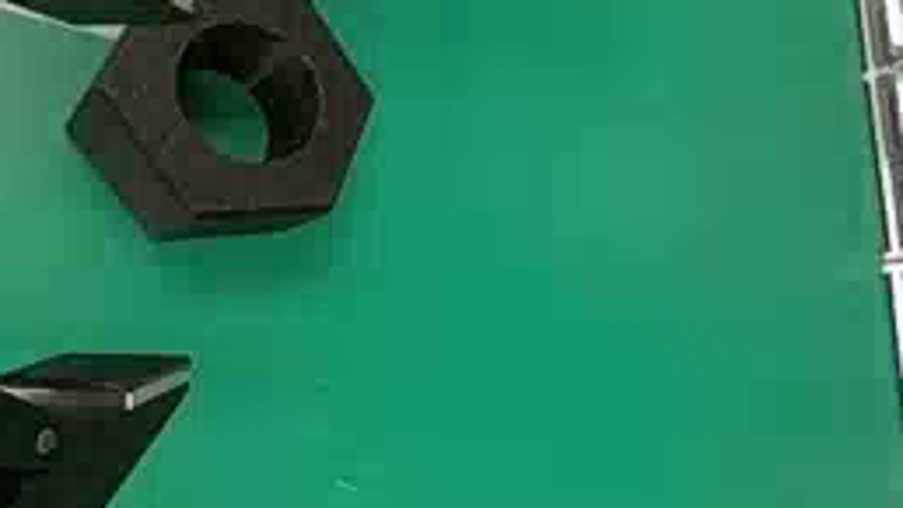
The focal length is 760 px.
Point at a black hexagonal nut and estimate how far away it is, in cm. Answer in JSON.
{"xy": [194, 190], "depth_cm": 23.8}
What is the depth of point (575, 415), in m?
0.384
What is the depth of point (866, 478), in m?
0.543
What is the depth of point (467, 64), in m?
0.386
